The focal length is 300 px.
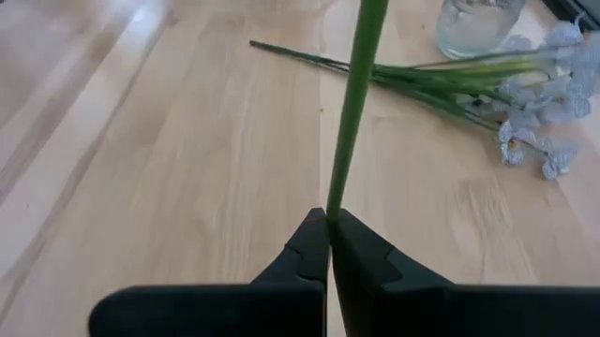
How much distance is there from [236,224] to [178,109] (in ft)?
0.44

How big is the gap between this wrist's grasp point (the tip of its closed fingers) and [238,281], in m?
0.11

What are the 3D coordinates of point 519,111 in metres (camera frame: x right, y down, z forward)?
(0.181, -0.048, 0.248)

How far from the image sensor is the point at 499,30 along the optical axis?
0.950 feet

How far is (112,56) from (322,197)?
28.6cm

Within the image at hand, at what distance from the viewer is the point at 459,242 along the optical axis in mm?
207

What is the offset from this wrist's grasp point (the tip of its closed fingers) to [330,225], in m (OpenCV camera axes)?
(-0.002, -0.002, -0.018)

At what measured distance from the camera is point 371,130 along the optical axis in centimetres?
26.8

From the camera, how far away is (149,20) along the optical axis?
37.5 centimetres

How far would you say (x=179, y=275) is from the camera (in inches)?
7.57

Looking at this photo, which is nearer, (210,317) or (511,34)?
(210,317)

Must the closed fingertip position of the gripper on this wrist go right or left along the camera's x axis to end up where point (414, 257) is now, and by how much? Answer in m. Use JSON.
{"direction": "right", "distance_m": 0.065}

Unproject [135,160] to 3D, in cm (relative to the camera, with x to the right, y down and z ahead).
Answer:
(-13.6, -0.8, 24.6)

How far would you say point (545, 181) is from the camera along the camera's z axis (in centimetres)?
23.8

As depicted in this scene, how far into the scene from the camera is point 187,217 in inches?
8.52

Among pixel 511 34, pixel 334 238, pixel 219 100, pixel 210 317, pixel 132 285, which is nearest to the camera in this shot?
pixel 210 317

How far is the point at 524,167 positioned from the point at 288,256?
0.26 meters

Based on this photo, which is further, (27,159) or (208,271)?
(27,159)

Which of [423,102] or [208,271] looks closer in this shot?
[208,271]

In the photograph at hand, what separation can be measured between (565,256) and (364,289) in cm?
21.5

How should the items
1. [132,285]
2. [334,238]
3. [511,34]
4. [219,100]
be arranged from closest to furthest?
[334,238]
[132,285]
[219,100]
[511,34]

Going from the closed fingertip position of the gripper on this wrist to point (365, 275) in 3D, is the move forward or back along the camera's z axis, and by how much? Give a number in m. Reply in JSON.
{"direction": "back", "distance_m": 0.044}

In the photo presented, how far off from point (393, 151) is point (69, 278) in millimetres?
249

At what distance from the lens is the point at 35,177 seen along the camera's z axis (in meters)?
0.24

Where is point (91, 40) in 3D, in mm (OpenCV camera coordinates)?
(-244, -151, 348)

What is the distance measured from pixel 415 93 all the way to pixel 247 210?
194 mm

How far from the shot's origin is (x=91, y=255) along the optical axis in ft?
0.65
